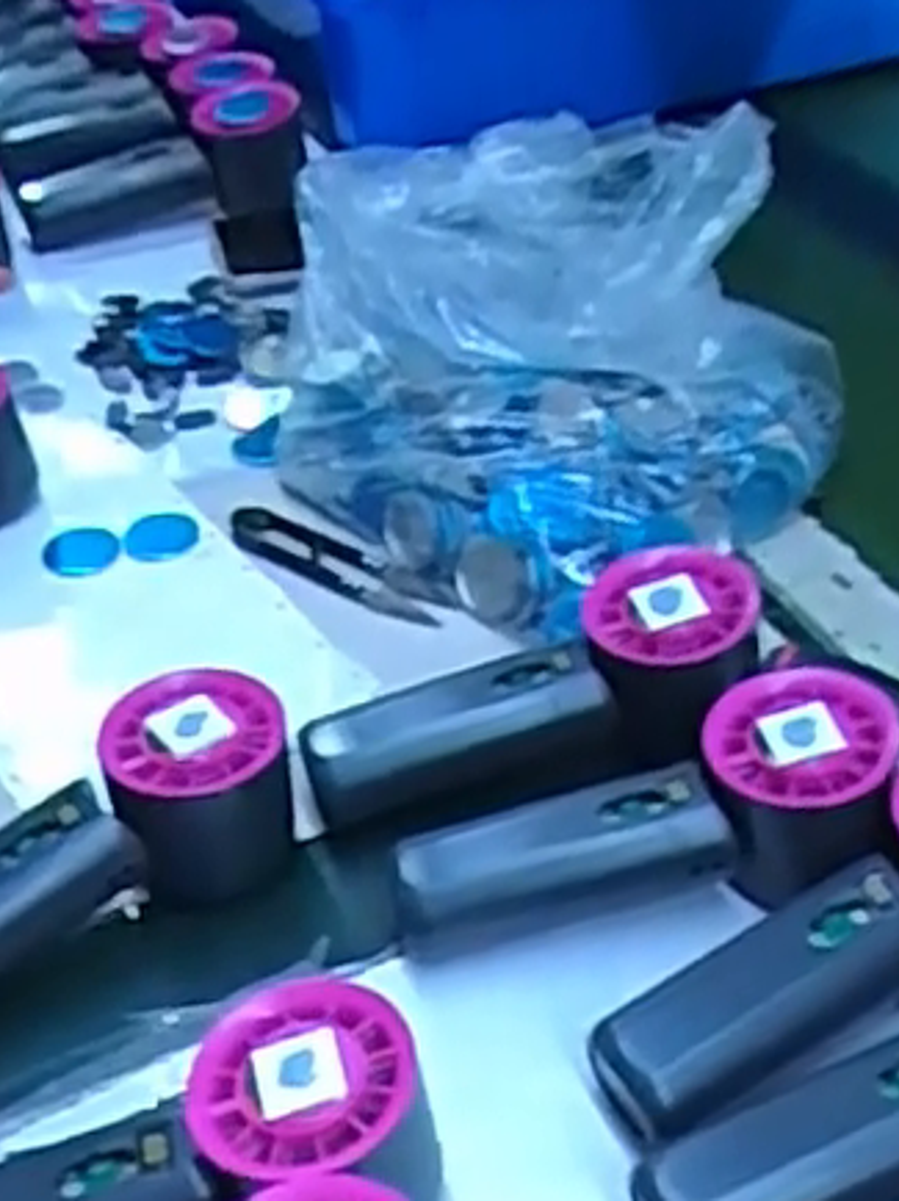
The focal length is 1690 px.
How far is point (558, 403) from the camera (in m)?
0.655
